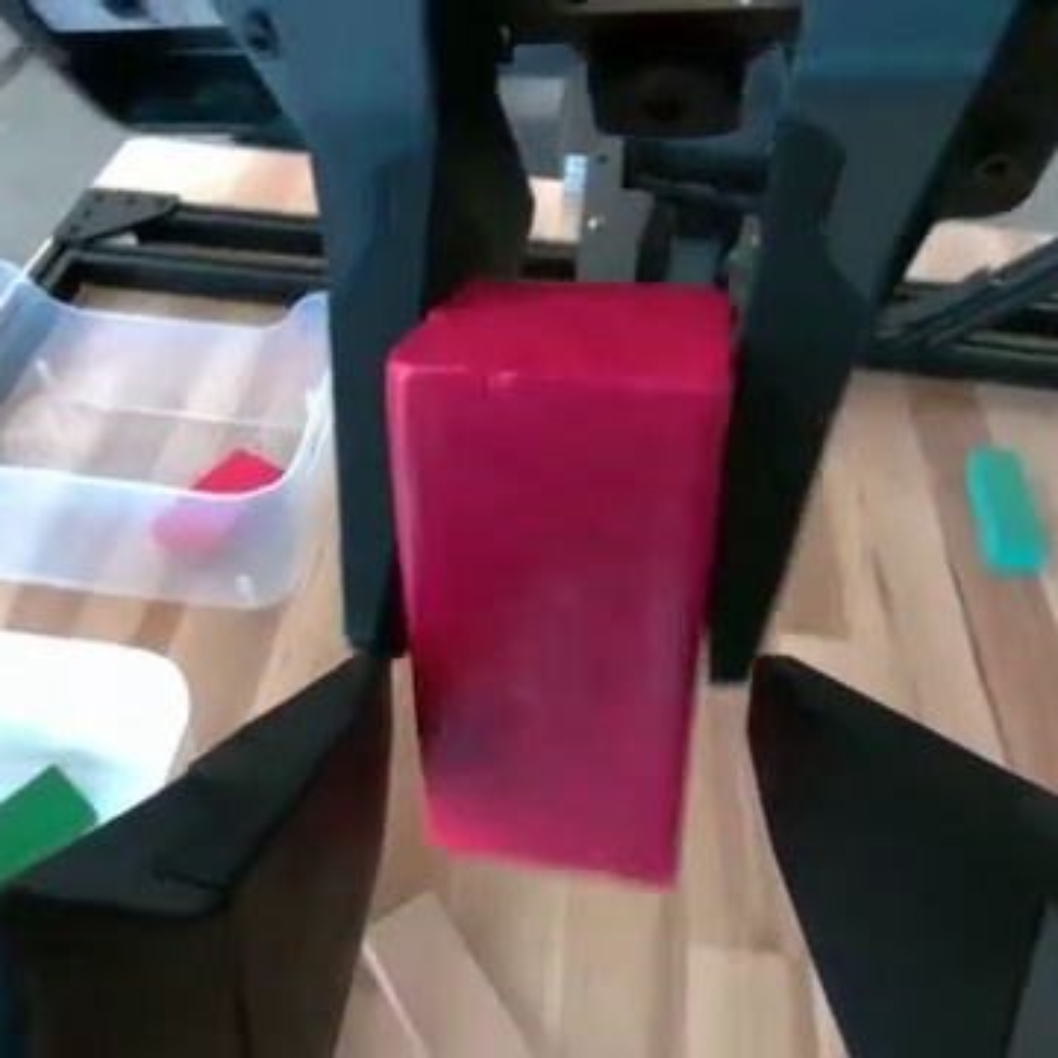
(1) Set the gripper width for the red block at (556, 377): how wide is it? [cm]
Solution: 3.2
(2) Camera-to-red block at (556, 377) range? [cm]
Solution: 8.8
(3) What's your best estimate of how long the red block at (556, 377) is? [cm]
Solution: 6.9
